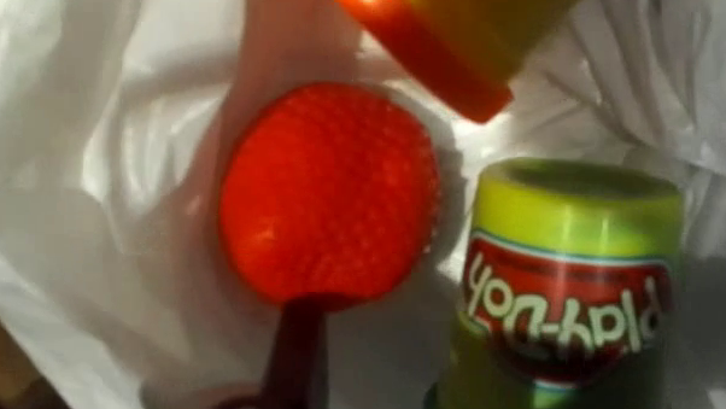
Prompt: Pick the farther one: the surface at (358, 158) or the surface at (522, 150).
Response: the surface at (522, 150)

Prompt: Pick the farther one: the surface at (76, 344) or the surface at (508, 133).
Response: the surface at (508, 133)

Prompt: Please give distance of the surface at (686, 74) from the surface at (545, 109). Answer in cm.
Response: 2.7 centimeters

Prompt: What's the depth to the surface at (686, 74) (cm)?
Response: 16.3 centimeters

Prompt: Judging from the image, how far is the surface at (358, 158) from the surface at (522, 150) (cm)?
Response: 4.1 centimeters

